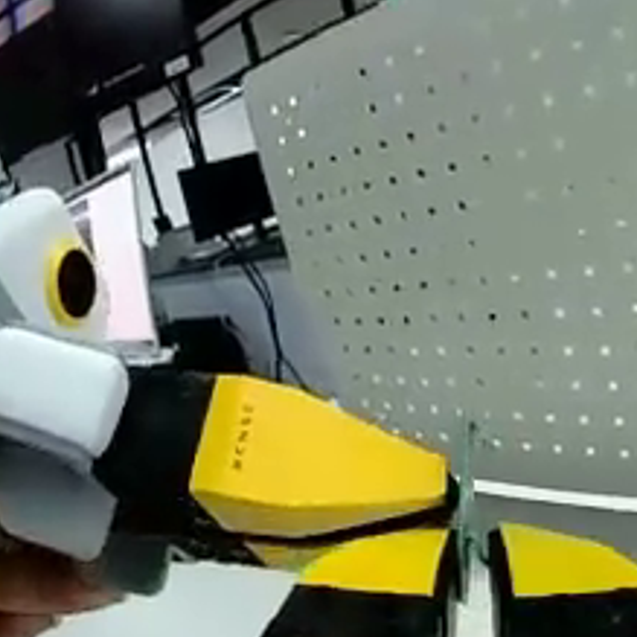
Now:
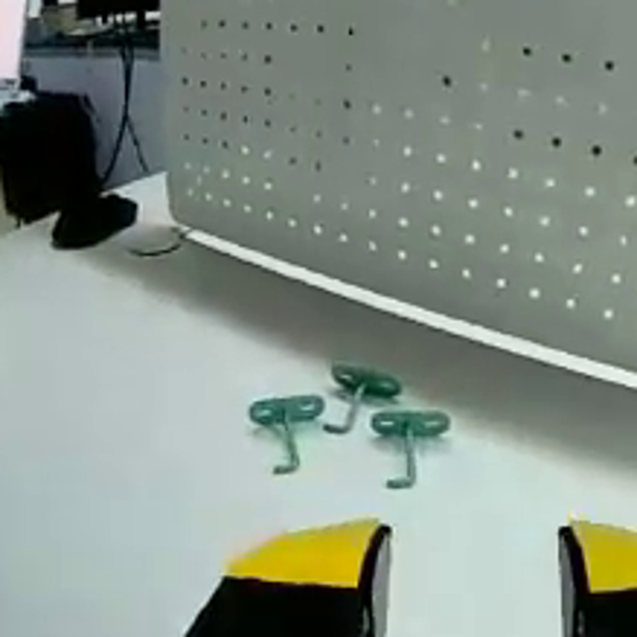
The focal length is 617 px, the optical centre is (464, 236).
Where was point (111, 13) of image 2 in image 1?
[229, 229]
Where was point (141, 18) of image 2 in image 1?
[259, 228]
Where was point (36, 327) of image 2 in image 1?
[238, 593]
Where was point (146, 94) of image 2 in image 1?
[289, 309]
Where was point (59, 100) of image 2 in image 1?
[200, 326]
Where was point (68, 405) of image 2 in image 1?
out of view
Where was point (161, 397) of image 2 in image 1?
out of view
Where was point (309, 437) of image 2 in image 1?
out of view
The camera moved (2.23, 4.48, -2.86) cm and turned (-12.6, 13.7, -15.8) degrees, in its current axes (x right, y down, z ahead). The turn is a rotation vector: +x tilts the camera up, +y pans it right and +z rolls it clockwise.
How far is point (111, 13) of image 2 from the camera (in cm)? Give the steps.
Match in image 1: (229, 229)
Lens distortion: too large to triangulate
Estimated depth ≈ 238.9 cm
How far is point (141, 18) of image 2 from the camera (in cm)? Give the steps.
Match in image 1: (259, 228)
Lens distortion: too large to triangulate
Estimated depth ≈ 257.5 cm
